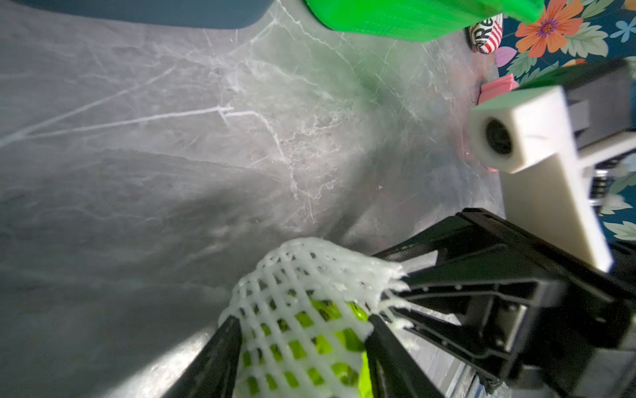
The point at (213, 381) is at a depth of 6.4 cm.
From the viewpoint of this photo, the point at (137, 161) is 10.6 cm away.
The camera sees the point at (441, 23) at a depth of 20.2 cm.
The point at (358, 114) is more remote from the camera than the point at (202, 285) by 7.9 cm.
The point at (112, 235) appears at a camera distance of 9.9 cm.
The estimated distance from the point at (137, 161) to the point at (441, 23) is 26.2 cm.
